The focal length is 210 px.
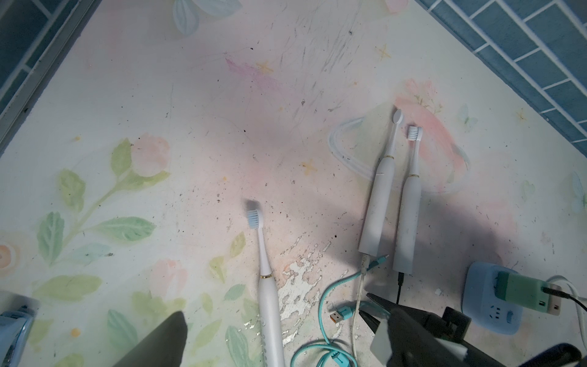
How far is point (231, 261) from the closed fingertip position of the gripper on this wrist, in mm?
171

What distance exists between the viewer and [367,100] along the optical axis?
0.313m

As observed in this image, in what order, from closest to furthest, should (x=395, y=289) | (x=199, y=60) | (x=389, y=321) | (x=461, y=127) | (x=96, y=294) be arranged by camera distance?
(x=389, y=321) → (x=96, y=294) → (x=199, y=60) → (x=395, y=289) → (x=461, y=127)

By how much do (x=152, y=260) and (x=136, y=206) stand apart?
59 millimetres

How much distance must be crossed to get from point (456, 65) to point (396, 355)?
1.539 feet

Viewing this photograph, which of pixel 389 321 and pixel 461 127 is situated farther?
pixel 461 127

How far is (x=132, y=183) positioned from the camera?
0.750 ft

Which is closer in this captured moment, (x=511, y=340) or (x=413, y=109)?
(x=413, y=109)

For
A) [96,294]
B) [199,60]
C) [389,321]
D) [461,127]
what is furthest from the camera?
[461,127]

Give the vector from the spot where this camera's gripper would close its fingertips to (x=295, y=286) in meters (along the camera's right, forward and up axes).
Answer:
(0.012, 0.175, -0.059)

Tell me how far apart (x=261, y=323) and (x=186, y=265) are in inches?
4.31

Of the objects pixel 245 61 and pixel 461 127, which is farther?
pixel 461 127

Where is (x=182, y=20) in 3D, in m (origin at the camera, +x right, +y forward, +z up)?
(-0.127, 0.252, 0.202)

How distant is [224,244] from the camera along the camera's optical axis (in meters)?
0.250

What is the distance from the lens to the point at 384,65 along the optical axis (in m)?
0.325

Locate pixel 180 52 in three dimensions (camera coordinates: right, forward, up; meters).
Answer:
(-0.129, 0.249, 0.163)

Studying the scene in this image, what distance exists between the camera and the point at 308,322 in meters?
0.273

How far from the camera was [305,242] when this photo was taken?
10.89 inches

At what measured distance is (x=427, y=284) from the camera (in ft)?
1.071

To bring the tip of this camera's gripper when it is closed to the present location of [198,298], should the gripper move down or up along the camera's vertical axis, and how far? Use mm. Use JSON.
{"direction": "down", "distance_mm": 60}

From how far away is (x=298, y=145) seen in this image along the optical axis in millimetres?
280

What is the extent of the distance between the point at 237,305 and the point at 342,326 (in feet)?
0.489

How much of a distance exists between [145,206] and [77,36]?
0.616ft

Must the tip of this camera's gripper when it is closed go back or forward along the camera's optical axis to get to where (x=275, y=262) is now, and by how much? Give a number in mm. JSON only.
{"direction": "forward", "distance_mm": 169}

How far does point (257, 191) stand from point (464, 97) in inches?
15.82

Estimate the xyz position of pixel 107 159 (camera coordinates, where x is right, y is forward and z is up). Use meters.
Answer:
(-0.195, 0.224, 0.038)

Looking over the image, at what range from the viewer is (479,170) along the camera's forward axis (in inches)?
14.49
